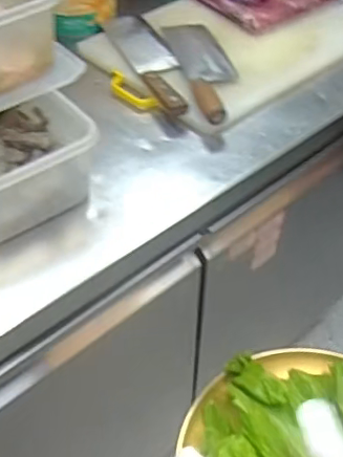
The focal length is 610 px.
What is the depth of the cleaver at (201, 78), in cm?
99.7
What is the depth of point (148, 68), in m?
1.006
